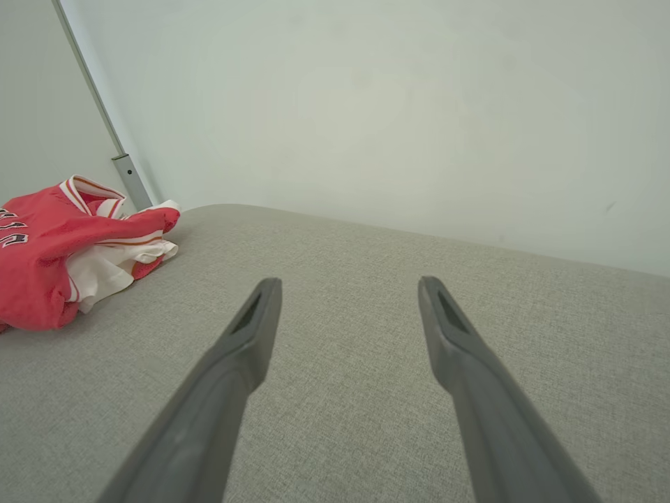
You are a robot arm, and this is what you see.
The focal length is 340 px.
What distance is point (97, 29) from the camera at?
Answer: 31.3 inches.
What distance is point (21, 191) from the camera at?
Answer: 31.6 inches.
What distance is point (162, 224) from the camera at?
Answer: 16.5 inches.
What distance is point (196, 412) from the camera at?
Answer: 2.6 inches.
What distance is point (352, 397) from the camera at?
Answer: 8.3 inches.
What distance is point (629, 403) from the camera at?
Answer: 6.9 inches.
